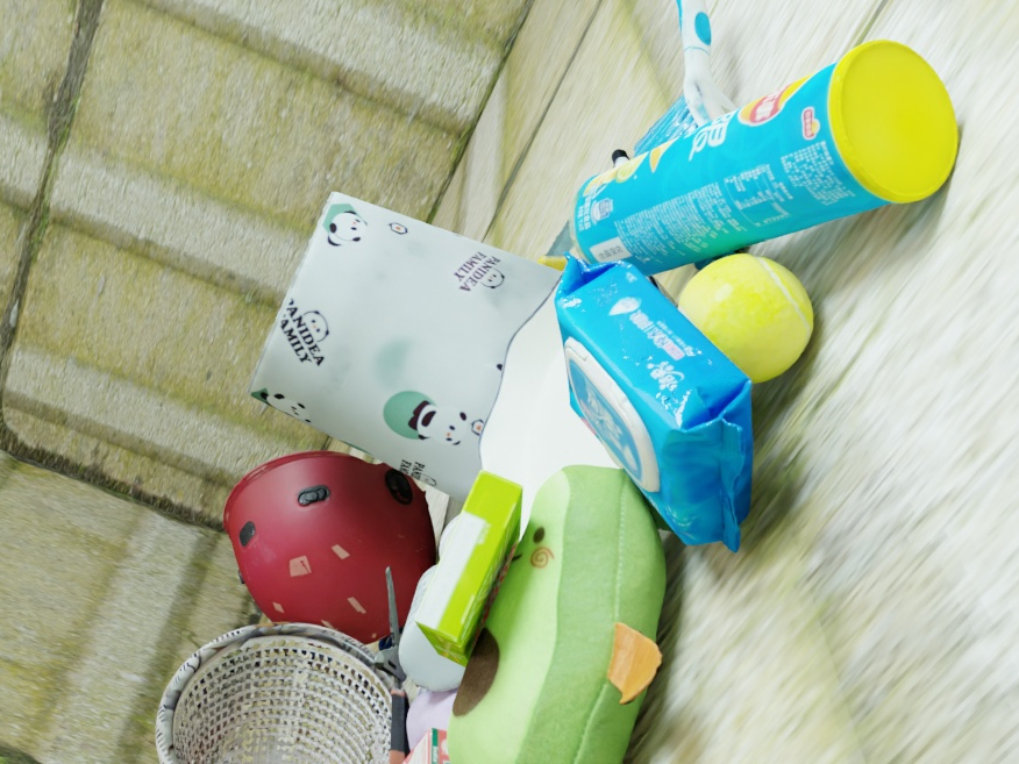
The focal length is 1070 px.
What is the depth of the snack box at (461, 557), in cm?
59.6
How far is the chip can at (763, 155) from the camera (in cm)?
54.7
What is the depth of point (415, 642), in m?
0.822
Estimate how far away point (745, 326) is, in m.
0.502
